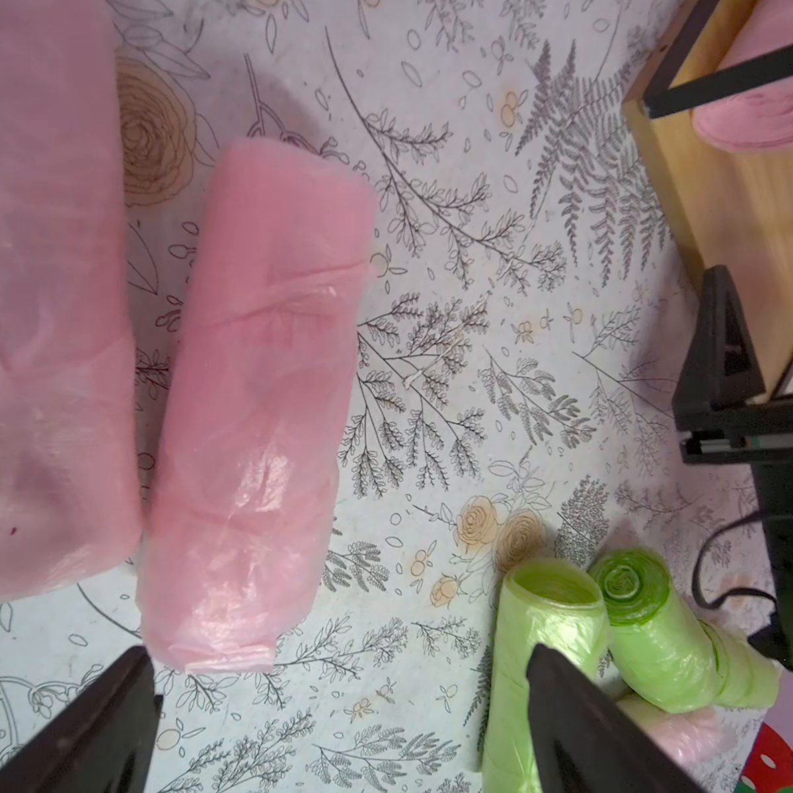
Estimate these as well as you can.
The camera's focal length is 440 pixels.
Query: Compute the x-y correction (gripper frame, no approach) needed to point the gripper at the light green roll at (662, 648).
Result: 19.3 cm right / 15.7 cm down
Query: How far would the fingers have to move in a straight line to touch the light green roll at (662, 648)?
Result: 27.6 cm
